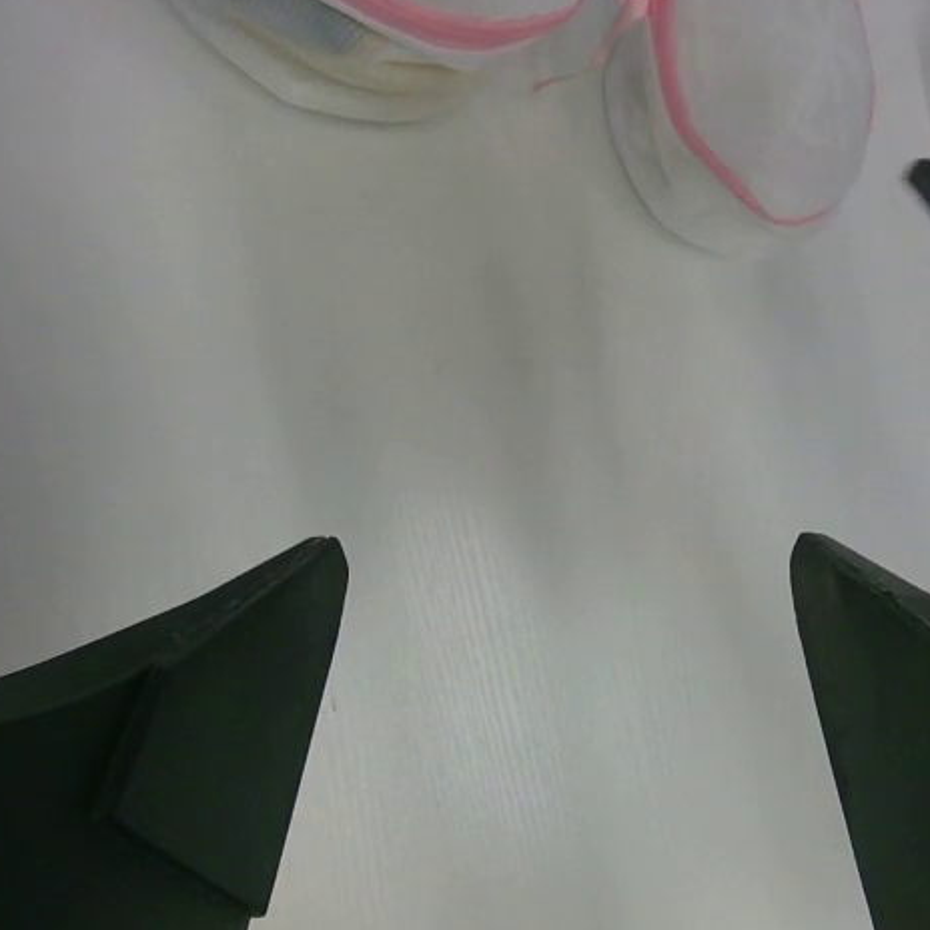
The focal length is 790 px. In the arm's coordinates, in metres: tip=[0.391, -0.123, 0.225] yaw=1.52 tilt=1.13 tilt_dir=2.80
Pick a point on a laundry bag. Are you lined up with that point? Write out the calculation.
Laundry bag: at (738, 85)
Where the gripper would land if it went straight down: (316, 581)
Error right in the picture ~ 0.150 m
Error up in the picture ~ 0.220 m
Picture right, in the arm's axes = (cos(yaw), sin(yaw)) = (cos(1.52), sin(1.52)) = (0.051, 0.999)
Picture up, in the arm's axes = (-sin(yaw), cos(yaw)) = (-0.999, 0.051)
Move = error right * picture right + error up * picture up = 0.150 * (0.051, 0.999) + 0.220 * (-0.999, 0.051) = (-0.212, 0.161) m
Target = tip + move = (0.391, -0.123) + (-0.212, 0.161) = (0.179, 0.038) m
Distance to move = sqrt((-0.212)**2 + 0.161**2) = 0.266 m
Lined up (within 0.02 m)? 0.266 >= 0.02, so no
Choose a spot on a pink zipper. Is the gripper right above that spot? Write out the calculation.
Pink zipper: at (457, 33)
Where the gripper would land if it went straight down: (316, 581)
Error right in the picture ~ 0.014 m
Error up in the picture ~ 0.187 m
Picture right, in the arm's axes = (cos(yaw), sin(yaw)) = (cos(1.52), sin(1.52)) = (0.051, 0.999)
Picture up, in the arm's axes = (-sin(yaw), cos(yaw)) = (-0.999, 0.051)
Move = error right * picture right + error up * picture up = 0.014 * (0.051, 0.999) + 0.187 * (-0.999, 0.051) = (-0.186, 0.024) m
Target = tip + move = (0.391, -0.123) + (-0.186, 0.024) = (0.205, -0.099) m
Distance to move = sqrt((-0.186)**2 + 0.024**2) = 0.188 m
Lined up (within 0.02 m)? 0.188 >= 0.02, so no
